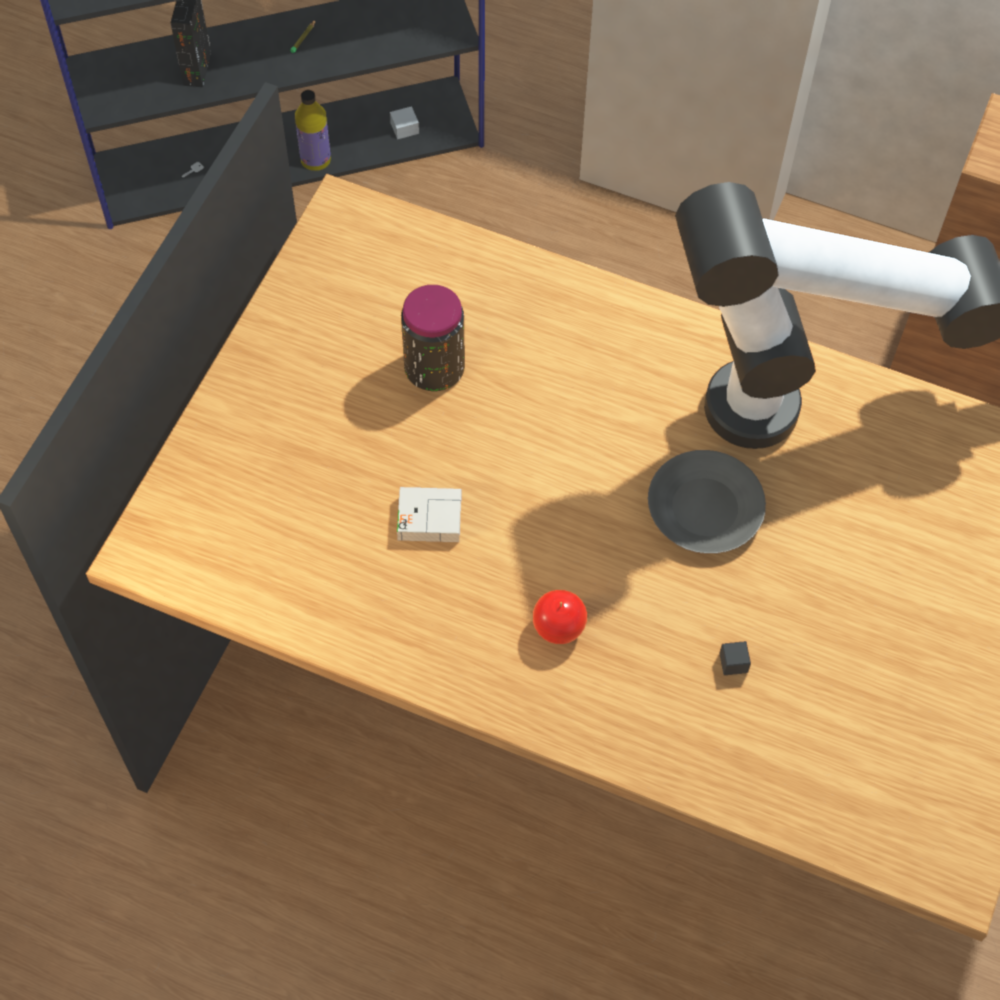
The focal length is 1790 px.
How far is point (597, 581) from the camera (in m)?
2.369
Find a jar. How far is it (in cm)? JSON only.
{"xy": [433, 337], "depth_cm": 239.5}
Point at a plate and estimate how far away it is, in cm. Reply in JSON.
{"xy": [706, 501], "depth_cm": 242.5}
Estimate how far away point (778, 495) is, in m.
2.435
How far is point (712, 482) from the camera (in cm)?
243.9
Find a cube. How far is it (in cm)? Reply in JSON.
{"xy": [735, 658], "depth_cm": 228.2}
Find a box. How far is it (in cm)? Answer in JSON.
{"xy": [429, 514], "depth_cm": 238.6}
